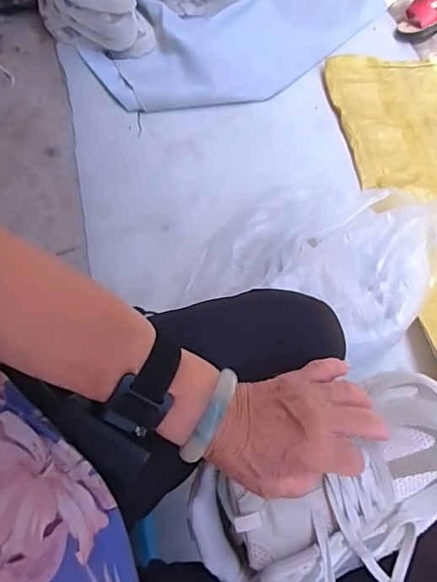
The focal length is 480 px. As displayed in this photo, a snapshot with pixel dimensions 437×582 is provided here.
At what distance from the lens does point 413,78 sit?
100.8 centimetres

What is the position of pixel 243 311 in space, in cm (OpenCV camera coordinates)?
(2.5, 1.8, 49.2)

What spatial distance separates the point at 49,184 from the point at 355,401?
82.7 centimetres

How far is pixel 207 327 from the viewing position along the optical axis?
487mm

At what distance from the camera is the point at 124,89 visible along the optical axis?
3.382 feet

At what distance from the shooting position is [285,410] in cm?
33.5

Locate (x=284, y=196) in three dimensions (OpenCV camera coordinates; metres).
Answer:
(0.108, -0.159, 0.778)

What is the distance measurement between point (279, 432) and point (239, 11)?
3.445 feet

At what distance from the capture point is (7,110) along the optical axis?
1031 millimetres

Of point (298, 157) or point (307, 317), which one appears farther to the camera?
point (298, 157)

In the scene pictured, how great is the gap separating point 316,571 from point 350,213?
0.517 metres

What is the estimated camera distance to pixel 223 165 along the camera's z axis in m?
0.927

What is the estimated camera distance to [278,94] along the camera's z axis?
99.6cm

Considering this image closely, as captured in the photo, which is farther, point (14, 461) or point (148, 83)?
point (148, 83)

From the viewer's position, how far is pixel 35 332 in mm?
287

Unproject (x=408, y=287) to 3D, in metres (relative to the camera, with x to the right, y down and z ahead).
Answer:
(0.279, -0.009, 0.713)

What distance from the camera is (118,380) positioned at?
306 mm

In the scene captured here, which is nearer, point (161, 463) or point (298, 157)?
point (161, 463)

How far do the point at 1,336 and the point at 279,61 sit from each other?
946 mm

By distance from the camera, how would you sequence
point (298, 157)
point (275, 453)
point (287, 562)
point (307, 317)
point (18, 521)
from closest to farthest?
1. point (18, 521)
2. point (275, 453)
3. point (287, 562)
4. point (307, 317)
5. point (298, 157)

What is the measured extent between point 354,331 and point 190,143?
523 mm

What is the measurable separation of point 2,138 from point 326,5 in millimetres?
803

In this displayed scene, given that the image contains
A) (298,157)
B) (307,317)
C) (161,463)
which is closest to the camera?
(161,463)
